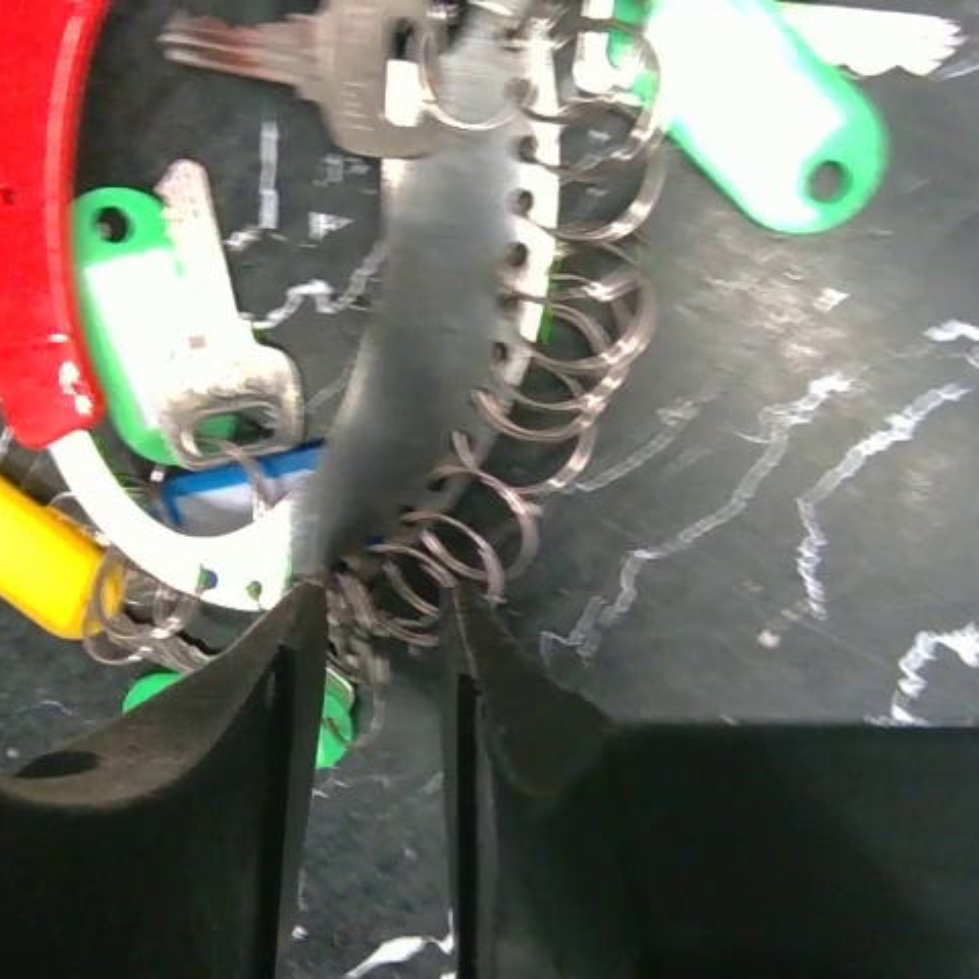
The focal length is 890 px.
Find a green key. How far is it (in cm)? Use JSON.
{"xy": [125, 253], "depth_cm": 15.1}
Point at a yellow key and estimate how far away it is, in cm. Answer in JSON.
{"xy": [17, 545], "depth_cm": 17.2}
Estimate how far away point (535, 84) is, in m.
0.134
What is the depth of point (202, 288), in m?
0.155
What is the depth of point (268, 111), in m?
0.148
